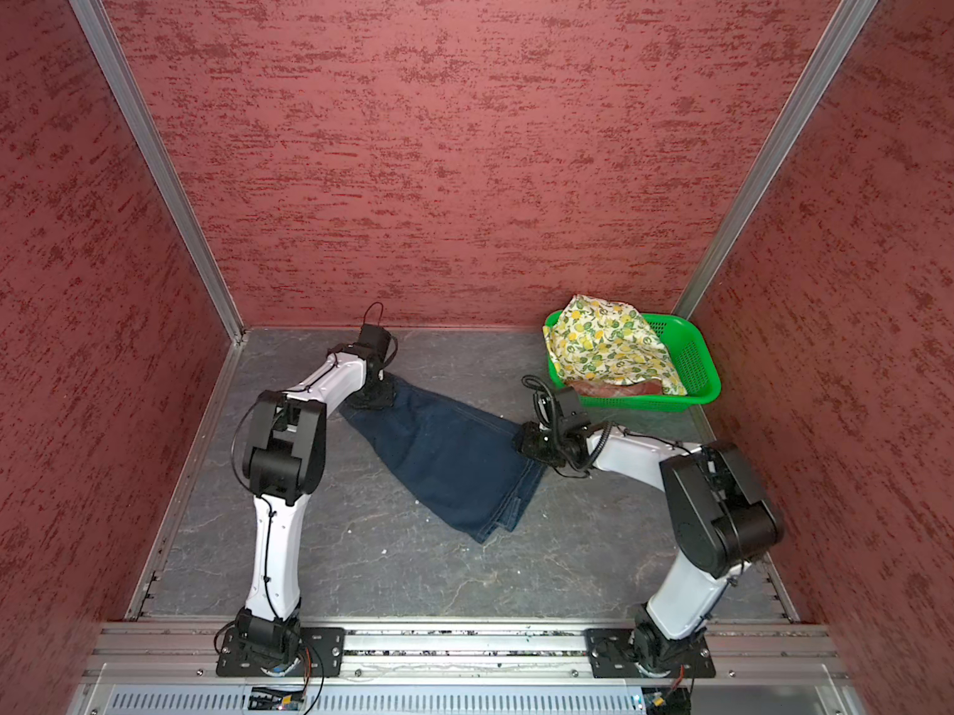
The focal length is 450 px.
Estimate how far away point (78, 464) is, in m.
0.716
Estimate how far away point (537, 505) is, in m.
0.929
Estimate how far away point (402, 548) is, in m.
0.869
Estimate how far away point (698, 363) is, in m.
1.084
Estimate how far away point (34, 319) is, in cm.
64.0
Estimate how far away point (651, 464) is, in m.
0.587
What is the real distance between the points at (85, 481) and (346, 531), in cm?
44.0
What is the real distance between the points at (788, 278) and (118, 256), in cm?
124.8
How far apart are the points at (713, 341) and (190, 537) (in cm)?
123.8
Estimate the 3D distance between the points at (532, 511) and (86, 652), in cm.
80.4
